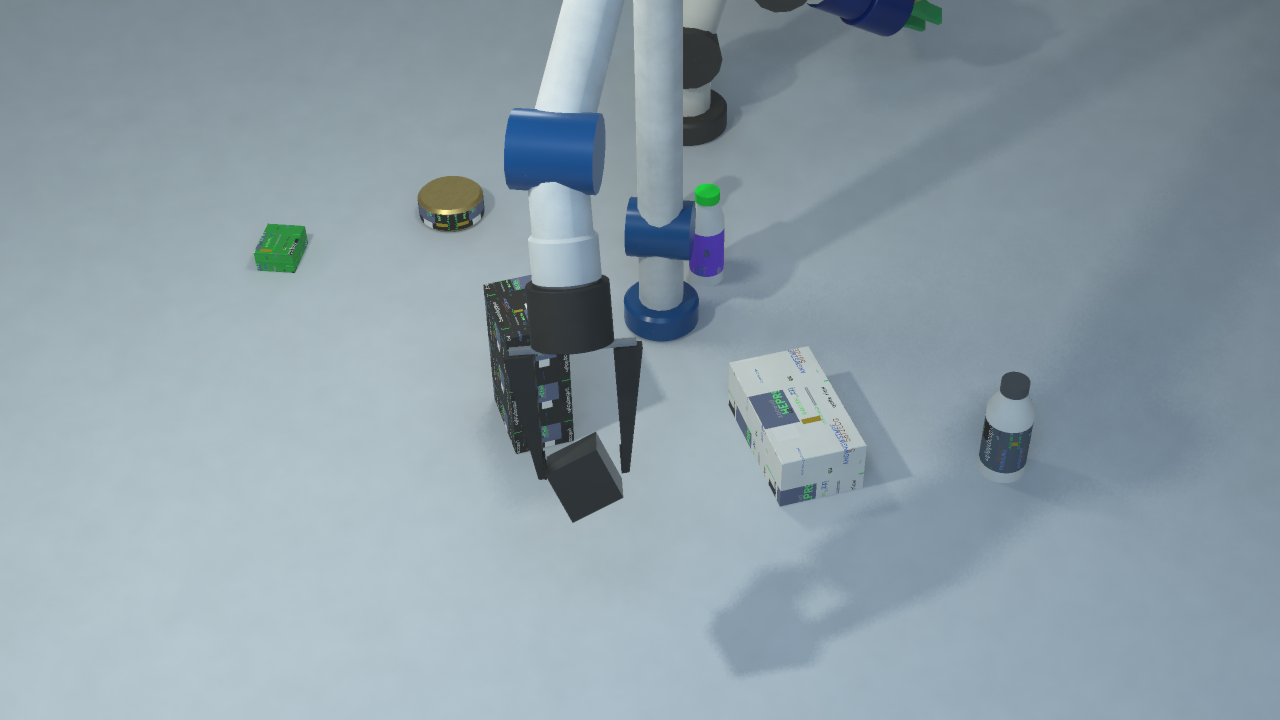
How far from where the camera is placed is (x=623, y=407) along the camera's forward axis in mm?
1458

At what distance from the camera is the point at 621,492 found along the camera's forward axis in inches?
57.82

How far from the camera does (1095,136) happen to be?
2.305 m

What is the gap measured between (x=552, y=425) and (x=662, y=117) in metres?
0.356

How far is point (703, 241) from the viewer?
6.630ft

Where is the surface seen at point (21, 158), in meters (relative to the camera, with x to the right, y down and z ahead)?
(-0.854, -0.278, 2.306)

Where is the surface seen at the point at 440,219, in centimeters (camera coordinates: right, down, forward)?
(-25.6, -18.0, 214.3)

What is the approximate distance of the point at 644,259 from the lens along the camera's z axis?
193.7 centimetres

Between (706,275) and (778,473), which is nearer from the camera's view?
(778,473)

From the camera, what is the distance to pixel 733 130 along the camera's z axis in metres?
2.330

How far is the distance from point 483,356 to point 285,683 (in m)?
0.506

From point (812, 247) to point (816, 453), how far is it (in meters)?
0.448

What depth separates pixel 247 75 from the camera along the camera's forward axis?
2463 mm

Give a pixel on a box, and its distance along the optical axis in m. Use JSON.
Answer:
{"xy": [796, 426], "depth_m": 1.778}

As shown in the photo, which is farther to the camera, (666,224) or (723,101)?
(723,101)

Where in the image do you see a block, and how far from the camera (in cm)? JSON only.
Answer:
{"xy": [584, 477], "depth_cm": 145.8}

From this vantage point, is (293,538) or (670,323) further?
(670,323)

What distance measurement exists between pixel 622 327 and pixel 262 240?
47.7 cm

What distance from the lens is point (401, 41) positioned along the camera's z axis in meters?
2.531
